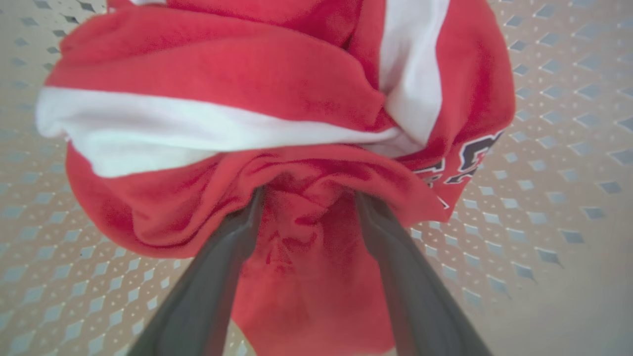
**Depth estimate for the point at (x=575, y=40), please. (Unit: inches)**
4.0 inches

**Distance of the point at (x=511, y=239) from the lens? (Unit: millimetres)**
122 millimetres

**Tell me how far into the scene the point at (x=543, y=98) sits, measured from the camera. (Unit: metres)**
0.125 metres

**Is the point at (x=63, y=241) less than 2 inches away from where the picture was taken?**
No

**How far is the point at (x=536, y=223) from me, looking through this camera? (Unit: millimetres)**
117 millimetres

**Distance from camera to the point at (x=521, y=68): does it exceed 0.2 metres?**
No

